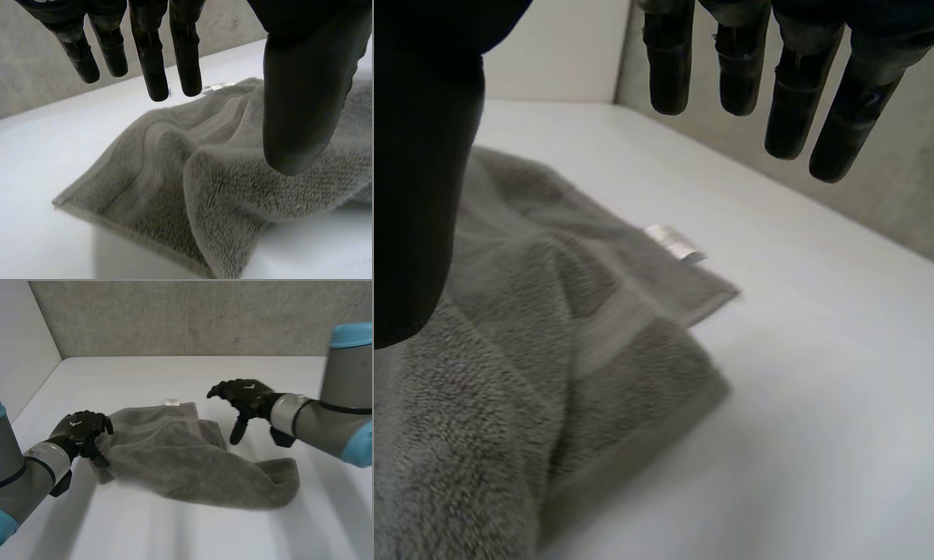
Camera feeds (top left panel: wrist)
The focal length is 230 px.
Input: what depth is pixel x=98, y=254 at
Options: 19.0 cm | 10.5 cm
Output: 19.0 cm
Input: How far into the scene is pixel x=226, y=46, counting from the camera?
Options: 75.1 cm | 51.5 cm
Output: 75.1 cm
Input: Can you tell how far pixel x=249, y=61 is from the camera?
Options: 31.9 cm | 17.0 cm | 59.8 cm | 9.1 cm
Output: 59.8 cm
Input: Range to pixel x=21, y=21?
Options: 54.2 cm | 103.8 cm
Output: 54.2 cm
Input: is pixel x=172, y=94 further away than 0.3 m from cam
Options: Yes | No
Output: Yes
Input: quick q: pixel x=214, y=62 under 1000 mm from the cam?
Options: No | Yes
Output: Yes
